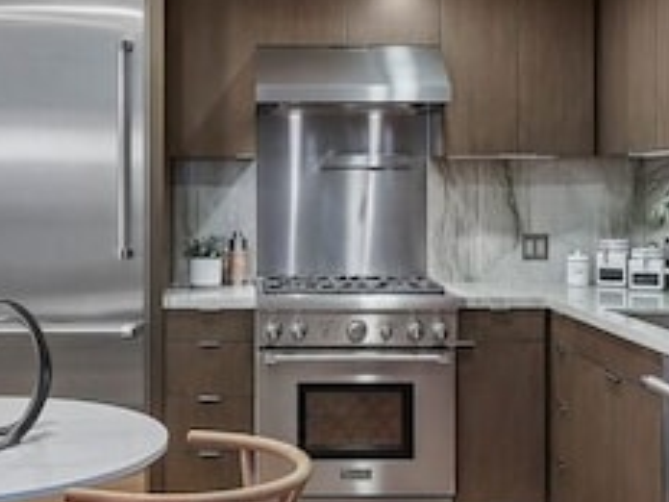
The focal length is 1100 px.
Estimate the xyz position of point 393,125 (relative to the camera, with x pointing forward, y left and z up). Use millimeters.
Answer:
(5012, -265, 576)

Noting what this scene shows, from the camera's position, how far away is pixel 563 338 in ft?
14.2

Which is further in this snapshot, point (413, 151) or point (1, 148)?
point (413, 151)

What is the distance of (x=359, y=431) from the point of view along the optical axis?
4.49m

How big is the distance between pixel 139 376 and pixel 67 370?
29cm

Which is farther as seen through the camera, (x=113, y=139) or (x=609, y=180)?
(x=609, y=180)

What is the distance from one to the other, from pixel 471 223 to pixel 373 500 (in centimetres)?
139

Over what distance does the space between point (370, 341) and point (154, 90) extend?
1331 millimetres

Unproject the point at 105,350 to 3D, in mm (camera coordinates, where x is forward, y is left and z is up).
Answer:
(4378, 924, -398)

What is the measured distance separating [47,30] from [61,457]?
241 centimetres

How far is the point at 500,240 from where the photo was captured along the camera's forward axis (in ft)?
17.0

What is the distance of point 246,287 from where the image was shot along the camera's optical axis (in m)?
4.90

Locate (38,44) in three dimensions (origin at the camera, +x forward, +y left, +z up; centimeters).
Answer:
(427, 118, 82)

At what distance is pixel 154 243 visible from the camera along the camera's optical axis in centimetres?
439

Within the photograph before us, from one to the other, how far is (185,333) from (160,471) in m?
0.56

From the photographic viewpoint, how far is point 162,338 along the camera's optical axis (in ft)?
14.6

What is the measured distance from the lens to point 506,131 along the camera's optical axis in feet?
15.9

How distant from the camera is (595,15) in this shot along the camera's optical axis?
484 cm

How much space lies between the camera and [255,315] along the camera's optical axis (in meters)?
4.43

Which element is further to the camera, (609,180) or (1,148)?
(609,180)

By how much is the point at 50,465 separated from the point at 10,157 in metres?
2.27
